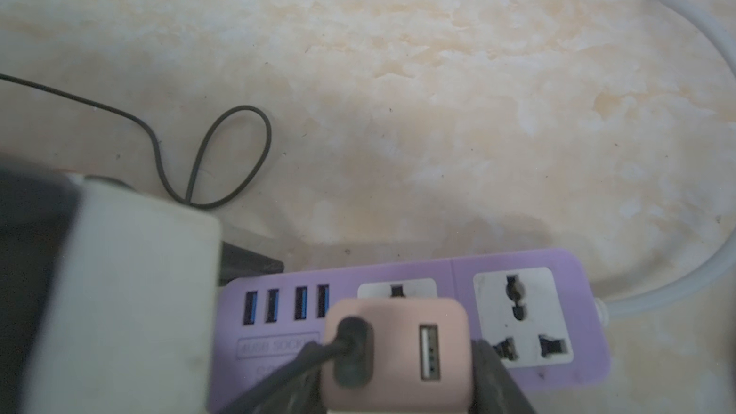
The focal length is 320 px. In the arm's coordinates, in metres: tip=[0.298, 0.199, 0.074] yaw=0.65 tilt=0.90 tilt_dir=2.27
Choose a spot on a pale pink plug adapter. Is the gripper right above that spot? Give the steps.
Pale pink plug adapter: pixel (423, 345)
Going straight down, the gripper lands at: (397, 341)
Offset right in the picture ≈ 0.008 m
Offset up in the picture ≈ 0.000 m
Picture right, in the arm's axes = (cos(yaw), sin(yaw)) = (cos(0.65), sin(0.65)) = (0.796, 0.605)
Picture up, in the arm's axes = (-sin(yaw), cos(yaw)) = (-0.605, 0.796)
Move = offset right · picture right + offset up · picture up = 0.008 · (0.796, 0.605) + 0.000 · (-0.605, 0.796) = (0.006, 0.005) m
New position = tip + move = (0.298, 0.199) + (0.006, 0.005) = (0.304, 0.204) m
Distance to move = √(0.006² + 0.005²) = 0.008 m
Lined up (within 0.02 m)? 0.008 < 0.02, so yes
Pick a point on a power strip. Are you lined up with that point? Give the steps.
Power strip: pixel (523, 294)
Going straight down, the gripper lands at: (397, 341)
Offset right in the picture ≈ 0.047 m
Offset up in the picture ≈ 0.014 m
Picture right, in the arm's axes = (cos(yaw), sin(yaw)) = (cos(0.65), sin(0.65)) = (0.796, 0.605)
Picture up, in the arm's axes = (-sin(yaw), cos(yaw)) = (-0.605, 0.796)
Move = offset right · picture right + offset up · picture up = 0.047 · (0.796, 0.605) + 0.014 · (-0.605, 0.796) = (0.029, 0.040) m
New position = tip + move = (0.298, 0.199) + (0.029, 0.040) = (0.327, 0.239) m
Distance to move = √(0.029² + 0.040²) = 0.049 m
Lined up (within 0.02 m)? 0.049 ≥ 0.02, so no
